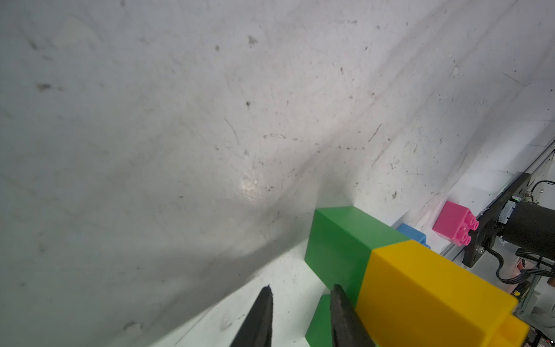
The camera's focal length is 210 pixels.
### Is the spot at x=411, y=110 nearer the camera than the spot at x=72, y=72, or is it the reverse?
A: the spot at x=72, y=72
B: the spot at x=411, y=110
A: the spot at x=72, y=72

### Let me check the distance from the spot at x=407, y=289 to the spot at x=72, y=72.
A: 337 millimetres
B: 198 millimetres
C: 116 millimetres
C: 116 millimetres

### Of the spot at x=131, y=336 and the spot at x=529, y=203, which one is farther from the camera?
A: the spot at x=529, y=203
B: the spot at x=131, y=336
A: the spot at x=529, y=203

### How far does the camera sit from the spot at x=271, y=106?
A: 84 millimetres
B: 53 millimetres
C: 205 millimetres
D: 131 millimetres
A: 84 millimetres

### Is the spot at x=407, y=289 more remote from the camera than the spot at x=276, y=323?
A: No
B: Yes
A: No

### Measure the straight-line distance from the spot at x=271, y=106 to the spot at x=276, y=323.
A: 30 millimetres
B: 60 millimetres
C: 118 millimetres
C: 118 millimetres

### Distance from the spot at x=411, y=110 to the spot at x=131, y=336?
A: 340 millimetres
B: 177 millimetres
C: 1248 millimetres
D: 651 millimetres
B: 177 millimetres

